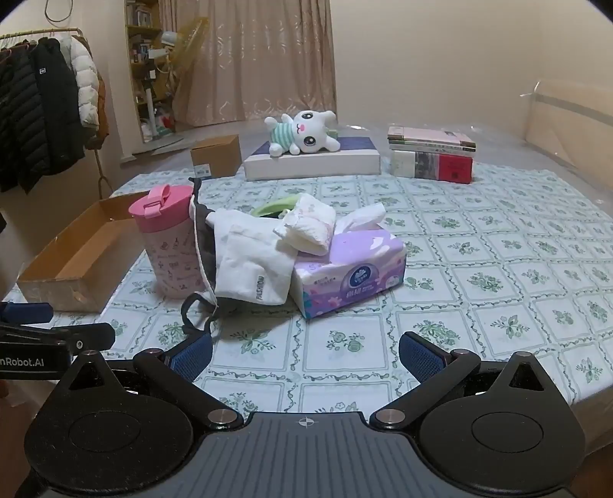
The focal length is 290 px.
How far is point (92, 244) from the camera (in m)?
0.520
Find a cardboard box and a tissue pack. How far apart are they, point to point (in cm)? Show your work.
Cardboard box: pixel (64, 263), depth: about 45.5 cm
Tissue pack: pixel (364, 263), depth: about 30.7 cm
Gap across the image: about 58.2 cm
Depth gap = 45.5 - 30.7 = 14.8 cm
Straight-line distance = sqrt(gap across the image^2 + depth gap^2) = sqrt(58.2^2 + 14.8^2) = 60.1 cm
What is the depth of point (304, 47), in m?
1.714
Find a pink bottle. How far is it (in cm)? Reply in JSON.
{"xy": [163, 218], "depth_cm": 30.9}
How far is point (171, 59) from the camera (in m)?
1.438
